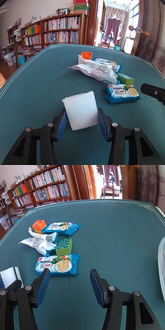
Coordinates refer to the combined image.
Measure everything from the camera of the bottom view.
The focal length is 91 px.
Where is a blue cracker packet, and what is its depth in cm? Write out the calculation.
Location: (57, 264)
Endpoints: (56, 255), (58, 276)
Apparent size = √((58 − 56)² + (276 − 255)²) = 21 px
True size ≈ 4.3 cm
Distance = focal length × true size / apparent size = 91 × 4.3 / 21 = 18.6 cm
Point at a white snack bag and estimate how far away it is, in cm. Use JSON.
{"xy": [40, 244], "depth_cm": 20.0}
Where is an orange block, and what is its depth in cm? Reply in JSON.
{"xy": [39, 225], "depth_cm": 26.7}
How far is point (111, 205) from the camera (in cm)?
33.0
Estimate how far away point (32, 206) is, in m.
1.53
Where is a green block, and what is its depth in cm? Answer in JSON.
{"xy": [65, 247], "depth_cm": 18.4}
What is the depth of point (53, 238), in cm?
20.6
